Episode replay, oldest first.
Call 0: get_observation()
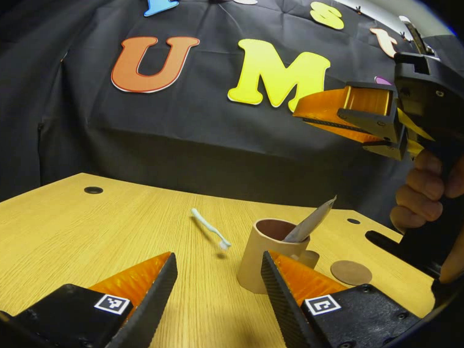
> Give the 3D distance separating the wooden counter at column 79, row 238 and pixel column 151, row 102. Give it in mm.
483 millimeters
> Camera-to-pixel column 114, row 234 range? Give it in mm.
255 millimeters
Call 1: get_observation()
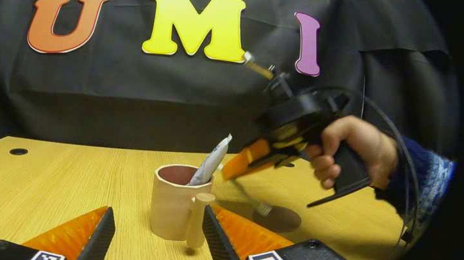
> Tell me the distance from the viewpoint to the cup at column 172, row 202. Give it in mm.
205 millimeters
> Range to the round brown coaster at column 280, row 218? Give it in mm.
323 millimeters
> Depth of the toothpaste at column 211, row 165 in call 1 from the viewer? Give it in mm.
221 millimeters
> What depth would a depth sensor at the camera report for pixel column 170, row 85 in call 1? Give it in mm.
569 millimeters
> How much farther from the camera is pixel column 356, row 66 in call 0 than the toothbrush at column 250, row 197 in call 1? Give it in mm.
155 millimeters
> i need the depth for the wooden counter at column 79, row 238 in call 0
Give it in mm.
207 millimeters
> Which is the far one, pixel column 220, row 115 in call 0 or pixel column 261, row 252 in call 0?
pixel column 220, row 115 in call 0
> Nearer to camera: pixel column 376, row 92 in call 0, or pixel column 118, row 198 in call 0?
pixel column 376, row 92 in call 0
